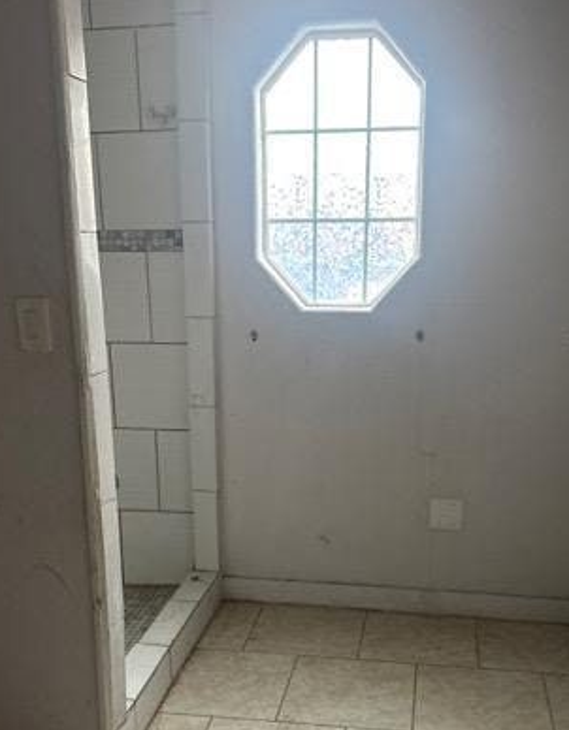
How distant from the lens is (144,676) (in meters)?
2.02

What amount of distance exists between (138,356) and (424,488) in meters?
1.01

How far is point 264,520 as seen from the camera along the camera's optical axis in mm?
2623

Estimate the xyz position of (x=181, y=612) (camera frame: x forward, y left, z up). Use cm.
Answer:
(237, 31, -75)

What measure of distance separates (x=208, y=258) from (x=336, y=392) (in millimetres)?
570

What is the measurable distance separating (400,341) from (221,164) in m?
0.76

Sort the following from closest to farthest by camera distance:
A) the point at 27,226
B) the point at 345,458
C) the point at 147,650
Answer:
the point at 27,226
the point at 147,650
the point at 345,458

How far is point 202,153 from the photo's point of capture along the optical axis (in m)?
2.47

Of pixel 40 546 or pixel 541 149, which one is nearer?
pixel 40 546

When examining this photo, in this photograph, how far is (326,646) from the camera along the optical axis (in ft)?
7.76

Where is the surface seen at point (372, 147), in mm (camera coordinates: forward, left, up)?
(2414, -257, 630)

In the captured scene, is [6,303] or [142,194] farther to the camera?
[142,194]

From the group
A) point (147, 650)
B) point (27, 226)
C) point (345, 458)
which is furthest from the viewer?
point (345, 458)

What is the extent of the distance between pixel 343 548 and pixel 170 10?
171cm

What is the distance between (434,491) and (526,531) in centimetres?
31

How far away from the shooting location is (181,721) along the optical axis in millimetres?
2008

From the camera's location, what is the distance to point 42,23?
1.57m

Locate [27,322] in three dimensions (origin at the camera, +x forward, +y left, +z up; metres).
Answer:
(1.66, 0.52, 0.08)

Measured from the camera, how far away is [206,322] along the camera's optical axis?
8.32 feet

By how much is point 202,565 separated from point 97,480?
1059mm

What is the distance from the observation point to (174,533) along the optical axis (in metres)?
2.69

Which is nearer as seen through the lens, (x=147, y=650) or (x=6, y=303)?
(x=6, y=303)

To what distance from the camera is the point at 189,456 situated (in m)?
2.62
